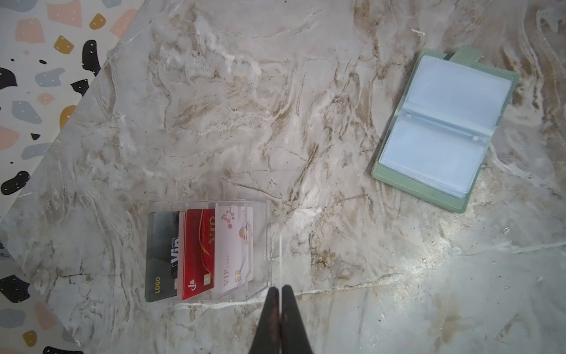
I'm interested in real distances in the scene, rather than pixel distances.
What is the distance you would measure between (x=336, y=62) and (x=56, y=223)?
0.491 meters

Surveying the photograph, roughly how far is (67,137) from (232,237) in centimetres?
34.6

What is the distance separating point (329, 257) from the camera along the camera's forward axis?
24.6 centimetres

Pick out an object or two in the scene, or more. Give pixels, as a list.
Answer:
- clear plastic box (263, 211)

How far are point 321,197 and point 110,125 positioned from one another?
35.0cm

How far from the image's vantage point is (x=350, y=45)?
26.2 cm

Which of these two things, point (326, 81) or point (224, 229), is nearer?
point (224, 229)

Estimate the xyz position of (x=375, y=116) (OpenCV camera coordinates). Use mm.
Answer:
(122, -82, 250)

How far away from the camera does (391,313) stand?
0.229 m

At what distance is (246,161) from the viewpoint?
27.5cm

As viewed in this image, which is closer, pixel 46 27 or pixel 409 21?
pixel 409 21

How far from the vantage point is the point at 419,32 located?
0.813 feet

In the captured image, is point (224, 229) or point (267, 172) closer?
point (224, 229)

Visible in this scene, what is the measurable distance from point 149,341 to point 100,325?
85 mm

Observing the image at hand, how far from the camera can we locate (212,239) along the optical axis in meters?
0.234

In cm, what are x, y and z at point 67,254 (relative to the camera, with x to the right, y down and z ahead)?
(-33.7, 10.0, 31.7)

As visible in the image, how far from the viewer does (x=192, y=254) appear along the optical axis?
21.4cm

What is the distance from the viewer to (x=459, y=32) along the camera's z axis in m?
0.239
